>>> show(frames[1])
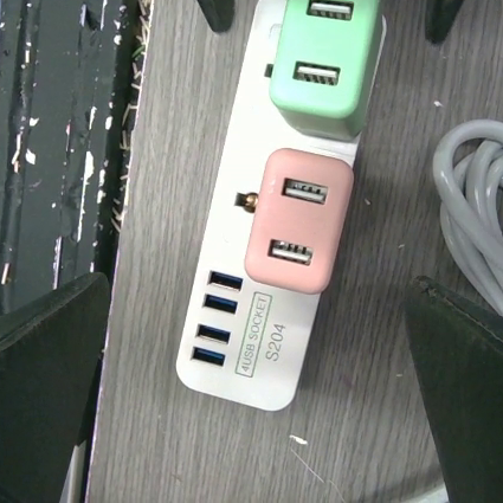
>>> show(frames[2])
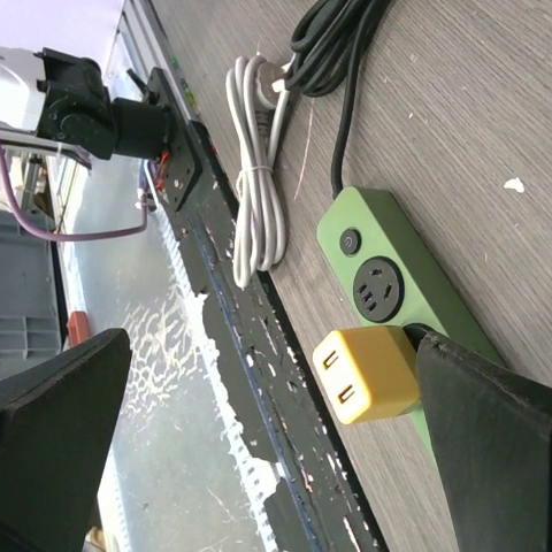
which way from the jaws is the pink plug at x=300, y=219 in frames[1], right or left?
right
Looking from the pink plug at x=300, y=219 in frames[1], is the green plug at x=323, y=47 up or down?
up
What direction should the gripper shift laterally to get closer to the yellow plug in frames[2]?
right
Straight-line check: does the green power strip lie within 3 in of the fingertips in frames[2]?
No.
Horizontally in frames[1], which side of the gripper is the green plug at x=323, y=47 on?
right
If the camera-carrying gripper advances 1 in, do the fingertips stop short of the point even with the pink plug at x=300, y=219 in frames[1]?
No.
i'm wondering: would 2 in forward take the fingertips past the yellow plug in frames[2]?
Yes.
